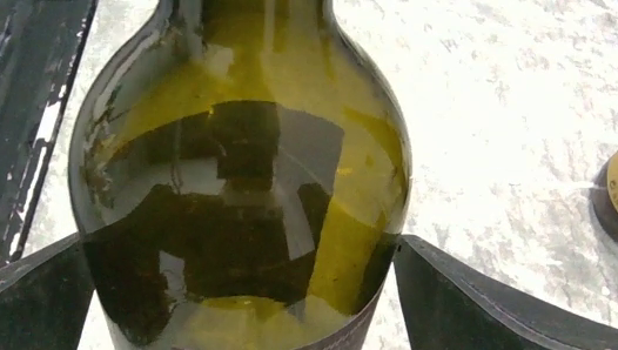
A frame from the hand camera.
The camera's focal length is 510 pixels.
[request] depth of the spot at pixel <459, 25>
[reply] 40.3cm
[request] Is the spot at pixel <25, 343> more than 7cm from where the picture was taken?
[reply] yep
[request] Hey, which is nearer the camera, the spot at pixel <613, 303> or the spot at pixel <391, 150>?
[reply] the spot at pixel <391, 150>
[request] Does the spot at pixel <105, 20> lie beyond 20cm of the camera?
[reply] yep
[request] is the spot at pixel <49, 329> more distant from the lens than the spot at pixel <222, 125>
[reply] yep
